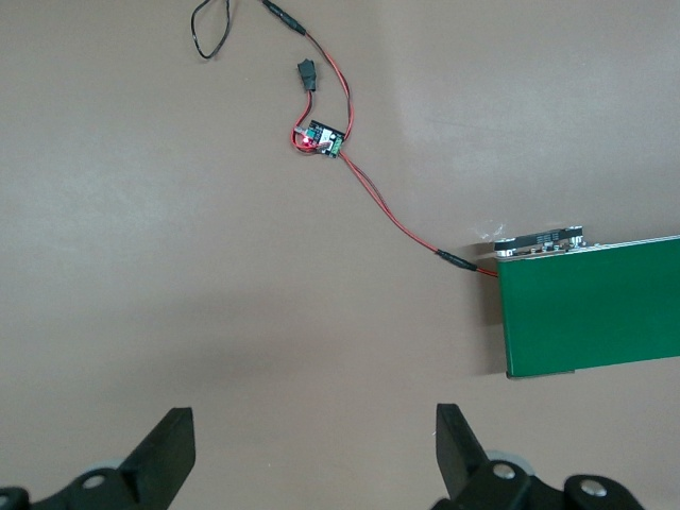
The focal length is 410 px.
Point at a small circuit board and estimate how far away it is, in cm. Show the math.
Location: (329, 138)
Endpoints: (306, 132), (340, 146)
Apparent size = sqrt((340 - 306)^2 + (146 - 132)^2) = 37 px
Real size: about 4.9 cm
Depth = focal length * real size / apparent size = 410 * 4.9 / 37 = 54.3 cm
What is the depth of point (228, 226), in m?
0.571
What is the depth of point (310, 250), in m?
0.573
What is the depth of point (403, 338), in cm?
58.5
